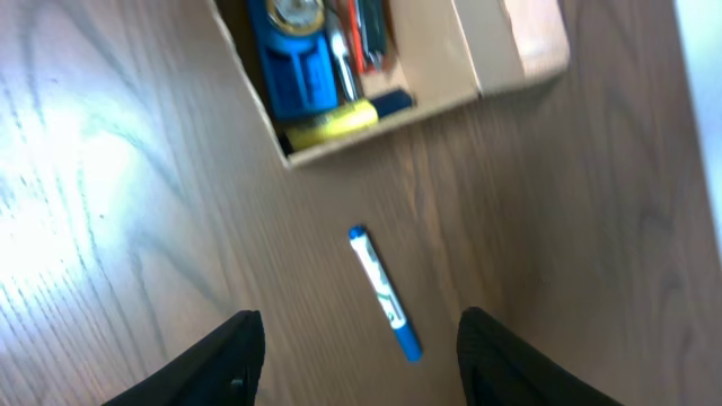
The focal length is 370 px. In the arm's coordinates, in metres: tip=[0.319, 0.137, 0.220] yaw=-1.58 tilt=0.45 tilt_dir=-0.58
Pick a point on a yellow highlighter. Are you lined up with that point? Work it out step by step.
Yellow highlighter: at (359, 114)
Where the gripper would land: (292, 227)
Gap right in the picture ≈ 0.054 m
Gap up in the picture ≈ 0.096 m
Picture right, in the arm's axes = (cos(yaw), sin(yaw)) = (cos(-1.58), sin(-1.58)) = (-0.009, -1.000)
Picture up, in the arm's axes = (-sin(yaw), cos(yaw)) = (1.000, -0.009)
Move = gap right × picture right + gap up × picture up = 0.054 × (-0.009, -1.000) + 0.096 × (1.000, -0.009) = (0.096, -0.055) m
New position = tip + move = (0.319, 0.137) + (0.096, -0.055) = (0.415, 0.082) m
Length of the move = √(0.096² + (-0.055)²) = 0.111 m
Lined up (within 0.02 m)? 0.111 ≥ 0.02, so no
